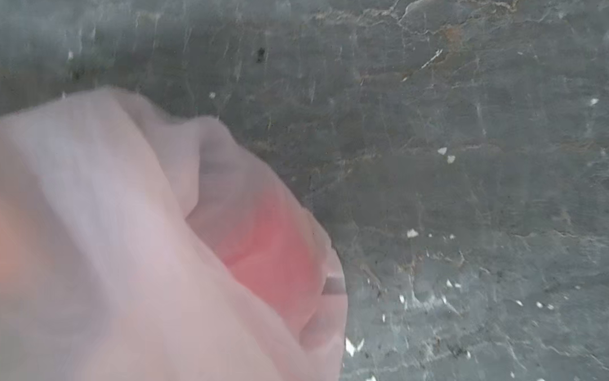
Query: How far is the point at (x=416, y=243) from where the picture was taken, in cm? Roughly is fine.
Result: 24
Query: Estimate how far from the lens the point at (x=527, y=35) is. [cm] Roughly is fine.
Result: 25
Query: Is the point at (x=426, y=123) at less than 13 centimetres from the camera? True or false?
Result: False.
Query: How far back from the lens is the point at (x=431, y=136), in cm? Roughly is fine.
Result: 24
